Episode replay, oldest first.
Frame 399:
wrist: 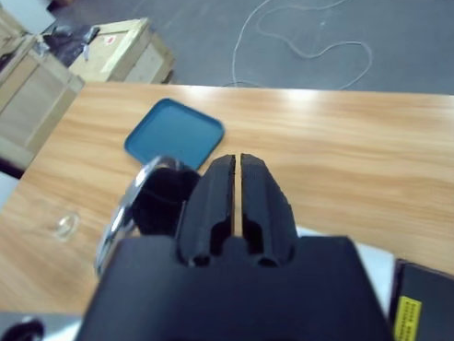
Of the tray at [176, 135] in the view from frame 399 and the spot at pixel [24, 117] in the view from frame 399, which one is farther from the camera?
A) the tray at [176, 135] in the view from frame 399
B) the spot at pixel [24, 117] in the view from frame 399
B
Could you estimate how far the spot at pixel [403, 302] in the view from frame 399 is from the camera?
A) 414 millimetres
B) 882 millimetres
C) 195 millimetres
C
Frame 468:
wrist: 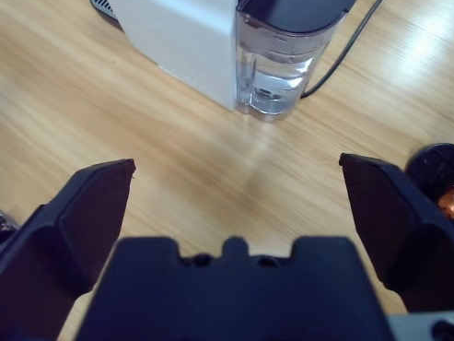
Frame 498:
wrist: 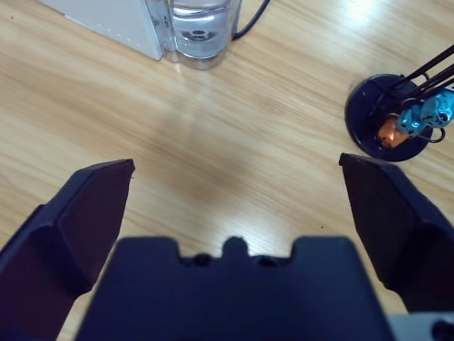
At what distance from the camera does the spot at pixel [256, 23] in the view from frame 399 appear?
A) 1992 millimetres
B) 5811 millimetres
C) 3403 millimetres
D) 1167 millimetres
A
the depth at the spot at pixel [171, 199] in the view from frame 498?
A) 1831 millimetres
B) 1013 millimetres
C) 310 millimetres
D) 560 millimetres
C
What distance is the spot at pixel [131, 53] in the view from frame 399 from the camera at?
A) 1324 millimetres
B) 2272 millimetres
A
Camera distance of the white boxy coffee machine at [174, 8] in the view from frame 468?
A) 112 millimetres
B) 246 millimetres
B
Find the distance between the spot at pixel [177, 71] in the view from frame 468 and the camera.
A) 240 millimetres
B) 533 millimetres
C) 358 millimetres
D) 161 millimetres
C
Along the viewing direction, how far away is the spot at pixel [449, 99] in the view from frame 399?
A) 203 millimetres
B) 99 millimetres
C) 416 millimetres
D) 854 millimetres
C
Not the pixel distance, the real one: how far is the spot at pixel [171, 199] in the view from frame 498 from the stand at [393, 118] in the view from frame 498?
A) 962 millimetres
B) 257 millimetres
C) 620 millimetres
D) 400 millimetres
B
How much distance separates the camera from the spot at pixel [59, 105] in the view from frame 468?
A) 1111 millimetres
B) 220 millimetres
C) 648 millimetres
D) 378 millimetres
D
